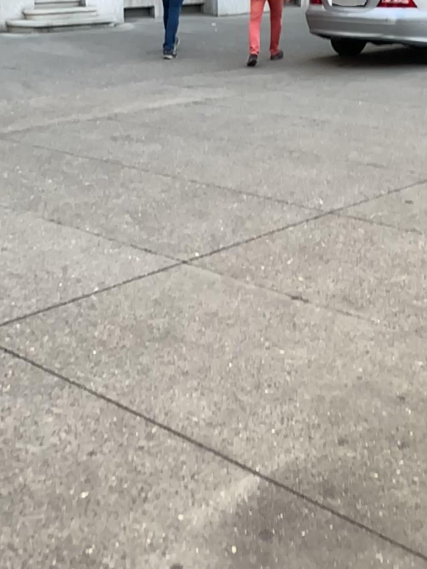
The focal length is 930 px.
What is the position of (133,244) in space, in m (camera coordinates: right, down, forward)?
(-0.39, -0.20, 4.54)

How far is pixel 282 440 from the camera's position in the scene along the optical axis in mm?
2784

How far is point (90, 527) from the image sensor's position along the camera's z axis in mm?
2387

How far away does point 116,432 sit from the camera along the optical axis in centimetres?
283

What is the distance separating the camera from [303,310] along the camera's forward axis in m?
3.75

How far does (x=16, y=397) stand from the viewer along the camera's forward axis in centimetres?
305

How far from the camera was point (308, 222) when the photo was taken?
486 centimetres

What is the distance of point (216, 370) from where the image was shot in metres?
3.23

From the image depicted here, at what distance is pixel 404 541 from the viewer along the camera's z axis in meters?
2.33

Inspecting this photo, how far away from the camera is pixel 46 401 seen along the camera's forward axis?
302 cm
